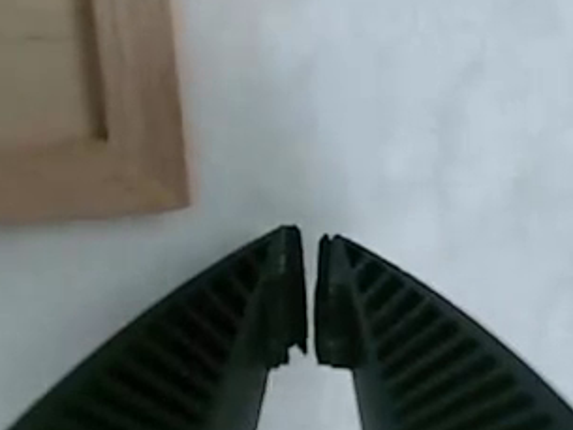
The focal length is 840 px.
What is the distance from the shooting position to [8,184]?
0.12 m

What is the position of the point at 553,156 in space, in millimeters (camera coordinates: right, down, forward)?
(40, -9, 123)

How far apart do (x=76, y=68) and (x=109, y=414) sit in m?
0.05

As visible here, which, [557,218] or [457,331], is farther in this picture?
[557,218]

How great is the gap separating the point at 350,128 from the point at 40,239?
4.9 centimetres

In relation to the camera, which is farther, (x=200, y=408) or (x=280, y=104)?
(x=280, y=104)

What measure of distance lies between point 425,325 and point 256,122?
0.129ft

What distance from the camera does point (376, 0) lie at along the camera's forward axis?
0.12 meters

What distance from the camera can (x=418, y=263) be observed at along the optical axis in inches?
5.03

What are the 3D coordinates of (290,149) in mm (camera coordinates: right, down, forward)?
(1, -10, 124)

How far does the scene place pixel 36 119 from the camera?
0.12 metres

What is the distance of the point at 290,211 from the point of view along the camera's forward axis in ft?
0.42

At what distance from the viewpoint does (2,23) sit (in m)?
0.12

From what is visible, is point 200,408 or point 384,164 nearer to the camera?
point 200,408

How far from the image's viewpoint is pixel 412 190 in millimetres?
125

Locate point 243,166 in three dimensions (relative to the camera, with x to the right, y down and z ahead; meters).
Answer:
(-0.006, -0.007, 0.125)

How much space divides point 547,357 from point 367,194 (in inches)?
1.52

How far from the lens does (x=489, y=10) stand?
0.12 metres

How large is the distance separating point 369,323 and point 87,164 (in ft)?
0.15

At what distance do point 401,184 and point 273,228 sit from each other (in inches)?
0.79

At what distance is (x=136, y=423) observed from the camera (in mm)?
93
